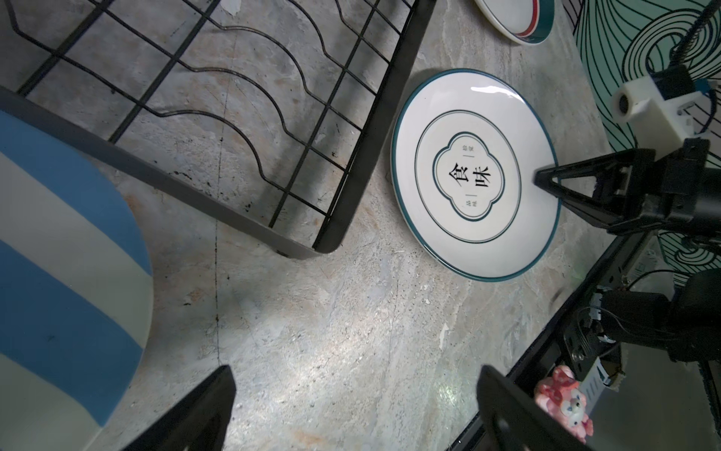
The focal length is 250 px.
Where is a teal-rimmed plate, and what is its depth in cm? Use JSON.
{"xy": [471, 143], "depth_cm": 27.5}
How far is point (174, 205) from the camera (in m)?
0.160
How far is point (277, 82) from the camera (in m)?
0.193
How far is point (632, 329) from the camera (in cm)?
30.5
